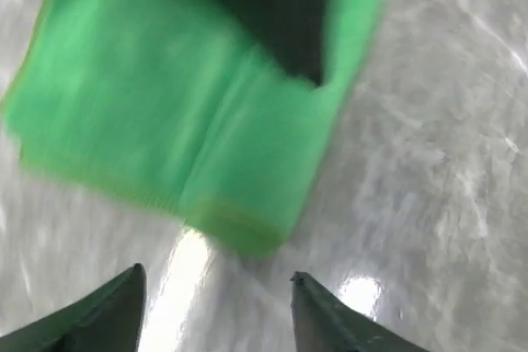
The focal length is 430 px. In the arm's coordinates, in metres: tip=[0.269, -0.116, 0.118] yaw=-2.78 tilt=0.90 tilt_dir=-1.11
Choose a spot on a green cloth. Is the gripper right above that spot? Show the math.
Green cloth: pixel (142, 99)
Spot straight below the gripper: (249, 259)
Offset right in the image ≈ -0.064 m
Offset up in the image ≈ 0.096 m
Image right, in the arm's axes = (cos(yaw), sin(yaw)) = (cos(-2.78), sin(-2.78)) = (-0.935, -0.354)
Image up, in the arm's axes = (-sin(yaw), cos(yaw)) = (0.354, -0.935)
Move = offset right * image right + offset up * image up = -0.064 * (-0.935, -0.354) + 0.096 * (0.354, -0.935) = (0.094, -0.067) m
Target = tip + move = (0.269, -0.116) + (0.094, -0.067) = (0.363, -0.183) m
Distance to move = sqrt(0.094^2 + (-0.067)^2) = 0.115 m
Lined up (within 0.02 m)? 0.115 >= 0.02, so no
